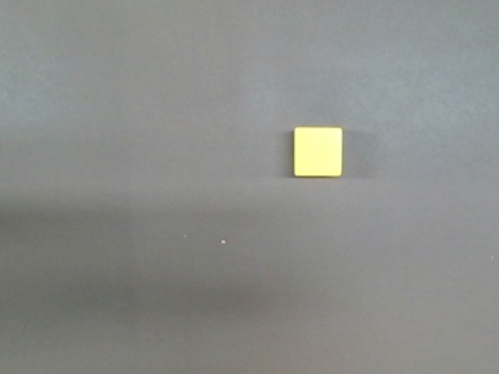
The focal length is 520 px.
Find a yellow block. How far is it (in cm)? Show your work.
Pixel: (317, 143)
Opposite edges: (318, 127), (318, 176)
Apparent size = 176 − 127 = 49 px
Real size ≈ 5.0 cm
Depth = focal length × real size ÷ apparent size = 520 × 5.0 ÷ 49 = 53.1 cm
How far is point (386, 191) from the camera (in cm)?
59.3
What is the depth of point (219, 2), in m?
0.558
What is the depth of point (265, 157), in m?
0.589
